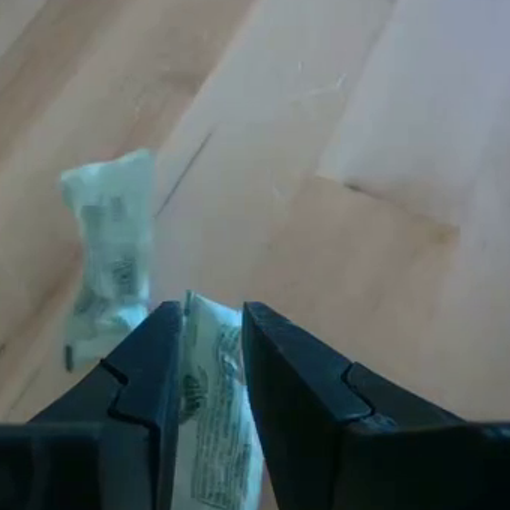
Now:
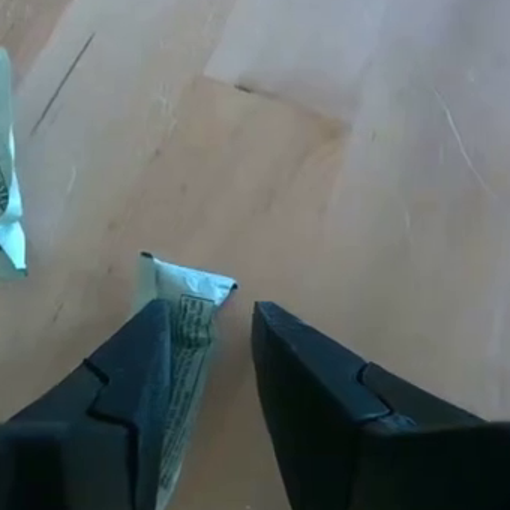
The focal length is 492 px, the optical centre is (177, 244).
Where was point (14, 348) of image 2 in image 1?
hidden
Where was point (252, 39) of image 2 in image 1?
[362, 141]
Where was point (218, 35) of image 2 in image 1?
[329, 136]
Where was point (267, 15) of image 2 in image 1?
[377, 119]
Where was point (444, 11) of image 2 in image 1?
out of view
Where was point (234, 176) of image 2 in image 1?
[343, 272]
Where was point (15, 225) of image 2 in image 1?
[140, 307]
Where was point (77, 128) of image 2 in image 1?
[196, 217]
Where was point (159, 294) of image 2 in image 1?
moved
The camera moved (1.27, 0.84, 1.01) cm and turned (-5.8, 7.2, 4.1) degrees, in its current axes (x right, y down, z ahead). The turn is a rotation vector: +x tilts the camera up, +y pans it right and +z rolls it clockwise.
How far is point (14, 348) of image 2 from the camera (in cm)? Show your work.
Same point in image 1: hidden, so can't triangulate
Estimated depth ≈ 10.4 cm
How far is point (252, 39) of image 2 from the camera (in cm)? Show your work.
Same point in image 1: (362, 141)
Lens distortion: small
With the camera's turn undone = (362, 141) rotated by (5.8, -7.2, -4.1) degrees = (289, 82)
Shift in y = 82 - 39 = 43 px
Pixels from centre = 82 - 244 = -162 px
Depth = (focal length · move down - pixels from centre · move ahead) / shift = (492 · 0.84 - (-162) · 1.01) / 43 = (413.28 - (-163.62)) / 43 = 576.9 / 43 = 13.4 cm
